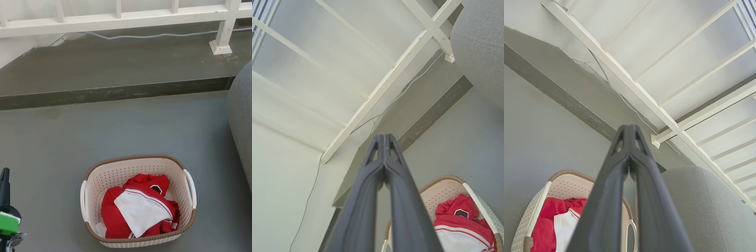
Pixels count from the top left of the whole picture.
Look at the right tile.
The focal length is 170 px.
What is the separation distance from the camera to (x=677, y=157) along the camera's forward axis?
3.919 ft

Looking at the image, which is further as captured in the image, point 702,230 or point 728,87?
point 728,87

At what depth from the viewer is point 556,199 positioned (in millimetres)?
450

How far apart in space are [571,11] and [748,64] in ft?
3.052

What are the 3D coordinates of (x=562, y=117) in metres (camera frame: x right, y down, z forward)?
(-0.267, -0.036, 0.665)

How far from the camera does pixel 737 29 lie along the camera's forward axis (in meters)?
0.816

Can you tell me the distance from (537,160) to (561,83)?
31.3cm

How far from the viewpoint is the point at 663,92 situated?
1071 millimetres

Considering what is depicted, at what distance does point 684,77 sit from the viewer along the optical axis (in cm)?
100.6

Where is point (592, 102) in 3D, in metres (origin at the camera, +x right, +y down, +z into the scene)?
(-0.166, -0.108, 0.756)

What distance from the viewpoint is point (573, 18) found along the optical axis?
61.8 centimetres

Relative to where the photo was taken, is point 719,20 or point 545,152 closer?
point 545,152

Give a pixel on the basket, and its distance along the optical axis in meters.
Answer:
[563, 184], 0.450 meters

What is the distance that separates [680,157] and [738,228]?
2.376 ft

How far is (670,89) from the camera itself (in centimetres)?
105.5

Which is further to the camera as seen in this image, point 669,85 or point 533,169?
point 669,85

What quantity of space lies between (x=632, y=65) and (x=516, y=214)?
84.8cm
